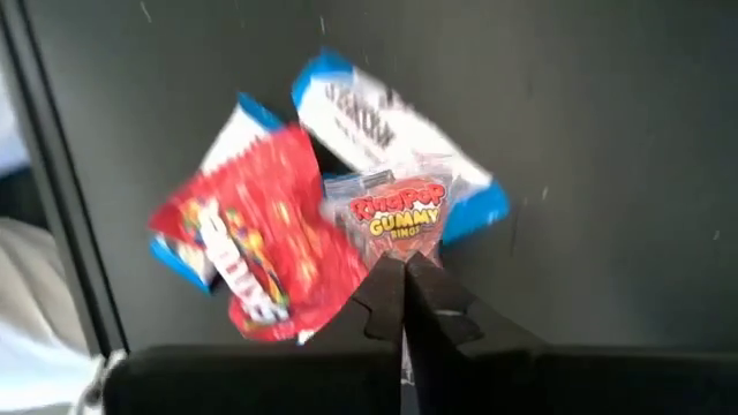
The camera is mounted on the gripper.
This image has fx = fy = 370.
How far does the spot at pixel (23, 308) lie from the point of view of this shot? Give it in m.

Its depth is about 0.184 meters.

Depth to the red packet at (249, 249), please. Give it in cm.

Maybe 13.9 centimeters.

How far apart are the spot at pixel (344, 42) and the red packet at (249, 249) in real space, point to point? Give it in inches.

Roughly 3.7 inches in a straight line.

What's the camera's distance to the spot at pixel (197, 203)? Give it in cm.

Roughly 14.2 centimeters from the viewpoint.

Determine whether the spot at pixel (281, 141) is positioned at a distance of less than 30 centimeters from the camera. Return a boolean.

True

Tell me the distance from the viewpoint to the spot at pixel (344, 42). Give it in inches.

About 6.1 inches from the camera.

